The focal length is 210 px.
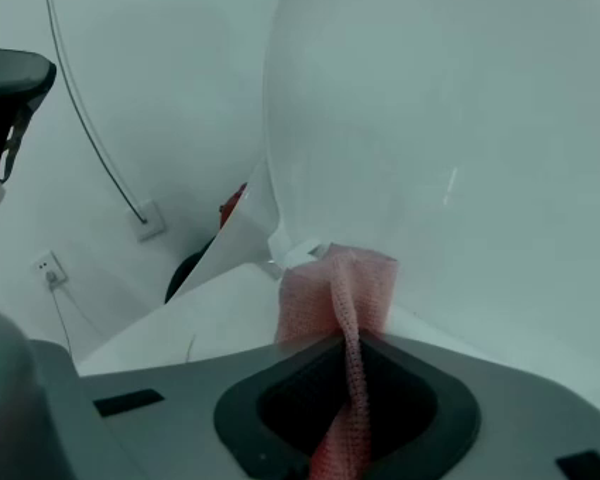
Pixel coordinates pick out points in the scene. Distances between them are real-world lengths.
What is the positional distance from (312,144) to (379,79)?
0.226ft

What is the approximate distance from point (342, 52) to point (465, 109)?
0.10m

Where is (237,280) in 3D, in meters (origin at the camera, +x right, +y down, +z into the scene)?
(-0.056, 0.036, 0.196)

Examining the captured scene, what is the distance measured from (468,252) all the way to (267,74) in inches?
8.58

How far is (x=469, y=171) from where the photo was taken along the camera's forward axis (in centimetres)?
7.8

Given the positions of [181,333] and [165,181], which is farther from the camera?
[165,181]

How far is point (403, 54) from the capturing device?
3.43 inches

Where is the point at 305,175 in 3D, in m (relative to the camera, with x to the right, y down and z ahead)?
(0.004, -0.052, 0.172)

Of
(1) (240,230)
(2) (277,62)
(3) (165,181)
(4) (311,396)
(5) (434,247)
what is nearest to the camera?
(4) (311,396)

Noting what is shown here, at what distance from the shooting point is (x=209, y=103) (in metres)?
0.56

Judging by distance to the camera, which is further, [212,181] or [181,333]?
[212,181]

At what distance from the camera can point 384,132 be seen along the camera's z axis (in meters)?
0.11

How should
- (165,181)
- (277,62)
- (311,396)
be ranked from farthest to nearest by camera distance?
1. (165,181)
2. (277,62)
3. (311,396)

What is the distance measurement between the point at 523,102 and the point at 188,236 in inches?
29.37

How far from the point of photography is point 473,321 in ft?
0.29

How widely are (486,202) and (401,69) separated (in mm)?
89

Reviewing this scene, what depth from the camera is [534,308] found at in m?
0.06

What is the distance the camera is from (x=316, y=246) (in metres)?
0.18

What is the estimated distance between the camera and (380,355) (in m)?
0.08

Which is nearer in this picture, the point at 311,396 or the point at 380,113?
the point at 311,396

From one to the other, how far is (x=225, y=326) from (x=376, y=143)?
16.6 cm

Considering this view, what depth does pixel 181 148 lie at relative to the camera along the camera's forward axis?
0.57m

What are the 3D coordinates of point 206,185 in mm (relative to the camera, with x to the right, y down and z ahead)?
(-287, -160, 640)
